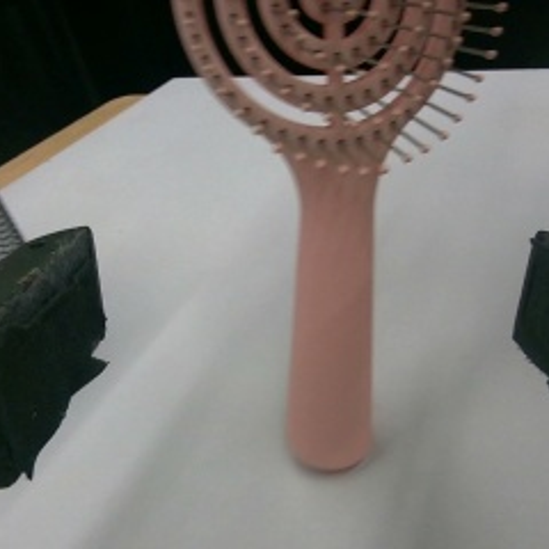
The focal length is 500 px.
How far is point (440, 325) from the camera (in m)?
0.218
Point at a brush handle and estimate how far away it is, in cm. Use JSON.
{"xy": [330, 383], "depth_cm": 15.6}
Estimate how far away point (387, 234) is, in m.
0.276
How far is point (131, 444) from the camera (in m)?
0.198
